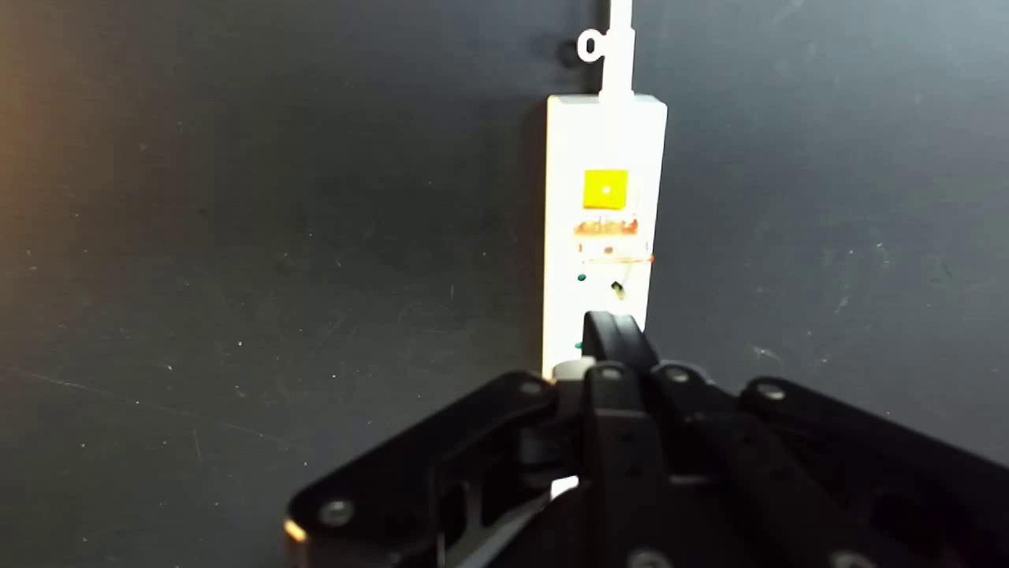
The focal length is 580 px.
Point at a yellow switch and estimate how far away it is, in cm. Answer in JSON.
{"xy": [606, 189], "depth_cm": 28.7}
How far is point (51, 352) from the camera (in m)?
0.333
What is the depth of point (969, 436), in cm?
40.3
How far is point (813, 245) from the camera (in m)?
0.334
